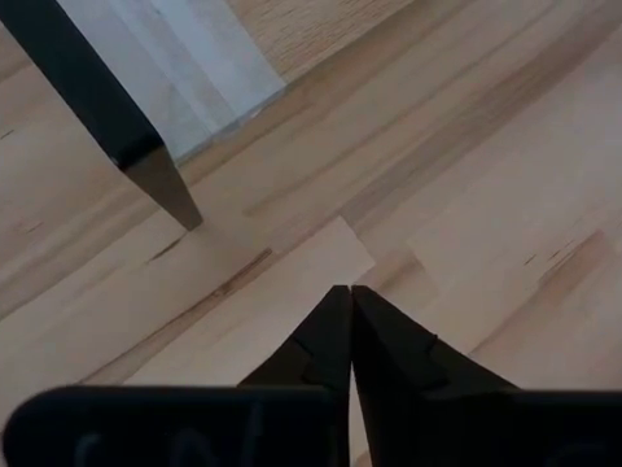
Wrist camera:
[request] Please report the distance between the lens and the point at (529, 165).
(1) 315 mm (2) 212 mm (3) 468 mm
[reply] 1
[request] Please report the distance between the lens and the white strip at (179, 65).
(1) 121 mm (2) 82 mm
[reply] 1
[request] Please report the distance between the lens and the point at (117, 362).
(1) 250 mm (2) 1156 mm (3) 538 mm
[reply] 1
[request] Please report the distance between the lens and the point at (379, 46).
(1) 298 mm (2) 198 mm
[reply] 1
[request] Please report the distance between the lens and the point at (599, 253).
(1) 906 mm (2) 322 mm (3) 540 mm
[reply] 2
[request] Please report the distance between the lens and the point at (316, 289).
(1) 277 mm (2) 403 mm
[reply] 1
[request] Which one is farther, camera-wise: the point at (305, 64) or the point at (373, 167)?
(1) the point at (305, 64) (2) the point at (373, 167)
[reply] 2
